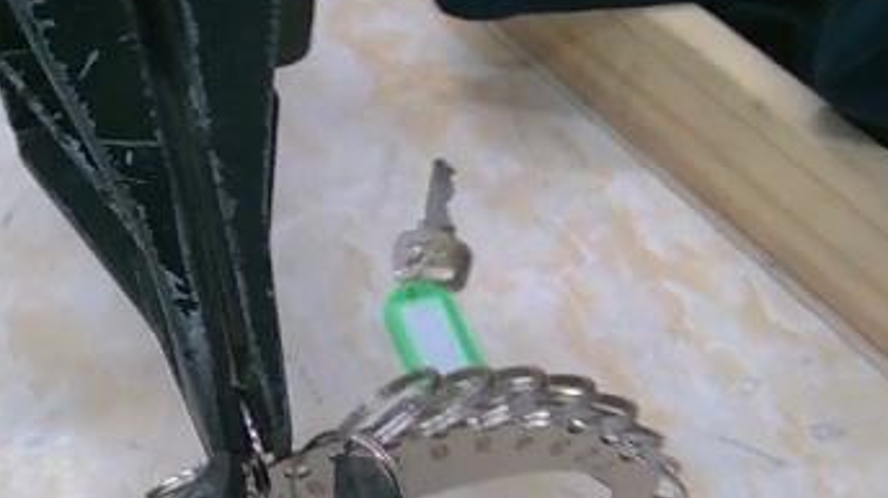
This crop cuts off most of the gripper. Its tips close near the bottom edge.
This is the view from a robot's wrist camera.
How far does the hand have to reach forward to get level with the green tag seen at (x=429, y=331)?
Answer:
0.118 meters
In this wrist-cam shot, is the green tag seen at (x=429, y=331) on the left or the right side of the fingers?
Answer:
right
